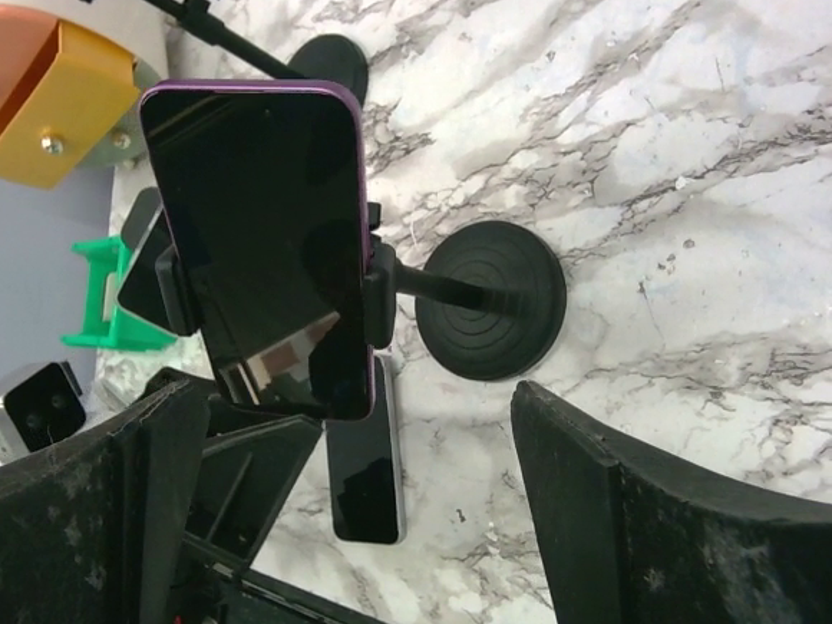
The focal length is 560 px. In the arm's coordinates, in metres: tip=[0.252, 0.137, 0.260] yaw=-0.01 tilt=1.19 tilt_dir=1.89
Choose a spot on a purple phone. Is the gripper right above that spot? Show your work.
Purple phone: pixel (256, 159)
Where the gripper would land: (631, 412)
Error right in the image ≈ -0.033 m
Error up in the image ≈ 0.076 m
Image right, in the arm's axes = (cos(yaw), sin(yaw)) = (cos(-0.01), sin(-0.01)) = (1.000, -0.010)
Image up, in the arm's axes = (-sin(yaw), cos(yaw)) = (0.010, 1.000)
Move = error right × image right + error up × image up = -0.033 × (1.000, -0.010) + 0.076 × (0.010, 1.000) = (-0.032, 0.076) m
New position = tip + move = (0.252, 0.137) + (-0.032, 0.076) = (0.220, 0.213) m
Length of the move = √((-0.032)² + 0.076²) = 0.082 m
Lined up (within 0.02 m)? 0.082 ≥ 0.02, so no
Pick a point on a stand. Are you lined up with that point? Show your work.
Stand: pixel (330, 58)
Where the gripper would land: (631, 412)
Error right in the image ≈ -0.216 m
Error up in the image ≈ 0.325 m
Image right, in the arm's axes = (cos(yaw), sin(yaw)) = (cos(-0.01), sin(-0.01)) = (1.000, -0.010)
Image up, in the arm's axes = (-sin(yaw), cos(yaw)) = (0.010, 1.000)
Move = error right × image right + error up × image up = -0.216 × (1.000, -0.010) + 0.325 × (0.010, 1.000) = (-0.213, 0.327) m
New position = tip + move = (0.252, 0.137) + (-0.213, 0.327) = (0.039, 0.464) m
Length of the move = √((-0.213)² + 0.327²) = 0.390 m
Lined up (within 0.02 m)? 0.390 ≥ 0.02, so no
